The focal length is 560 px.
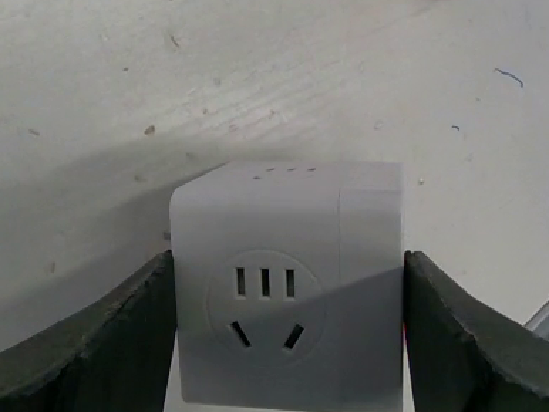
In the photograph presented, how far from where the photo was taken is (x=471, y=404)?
74 mm

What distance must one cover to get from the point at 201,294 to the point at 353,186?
0.150ft

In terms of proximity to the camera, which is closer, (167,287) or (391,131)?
(167,287)

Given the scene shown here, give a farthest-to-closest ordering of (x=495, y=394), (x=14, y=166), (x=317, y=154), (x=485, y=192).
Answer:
1. (x=485, y=192)
2. (x=317, y=154)
3. (x=14, y=166)
4. (x=495, y=394)

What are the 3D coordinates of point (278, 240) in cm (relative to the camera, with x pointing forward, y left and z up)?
(13.3, -0.1, -0.8)

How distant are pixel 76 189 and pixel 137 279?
5.6cm

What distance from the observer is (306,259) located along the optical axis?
13.2 centimetres

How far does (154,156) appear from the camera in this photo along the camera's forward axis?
0.590ft

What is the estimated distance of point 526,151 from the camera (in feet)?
0.902

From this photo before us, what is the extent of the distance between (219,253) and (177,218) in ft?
0.045

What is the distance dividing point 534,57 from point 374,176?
0.576 ft

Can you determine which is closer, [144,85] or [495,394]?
[495,394]

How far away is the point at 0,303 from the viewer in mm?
165

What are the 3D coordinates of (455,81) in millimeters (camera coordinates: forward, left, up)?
(241, -82, 56)

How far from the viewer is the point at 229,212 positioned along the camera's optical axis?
136mm

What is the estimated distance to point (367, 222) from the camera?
0.129m

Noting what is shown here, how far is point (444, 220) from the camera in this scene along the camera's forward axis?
0.252m

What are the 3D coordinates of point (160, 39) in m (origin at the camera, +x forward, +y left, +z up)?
(0.174, 0.036, 0.052)

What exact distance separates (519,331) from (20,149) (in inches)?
5.40

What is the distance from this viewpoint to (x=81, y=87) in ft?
0.543

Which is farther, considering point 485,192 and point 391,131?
point 485,192

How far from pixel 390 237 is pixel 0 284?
11.1cm

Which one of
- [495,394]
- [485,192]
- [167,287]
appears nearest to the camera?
[495,394]
